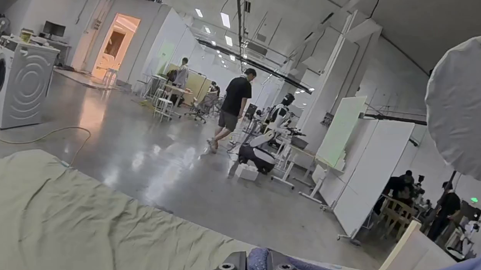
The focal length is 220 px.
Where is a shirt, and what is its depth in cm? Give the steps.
Position in the image: (238, 90)
Opposite edges: (232, 114), (244, 76)
Span in pixels = √((244 - 232)² + (114 - 76)²) = 40 px
Physical span ≈ 70.9 cm
Distance = focal length × physical span / span in pixels = 220 × 70.9 / 40 = 390.0 cm
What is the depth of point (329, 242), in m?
2.45
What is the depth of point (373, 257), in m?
2.50
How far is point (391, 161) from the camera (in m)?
2.48
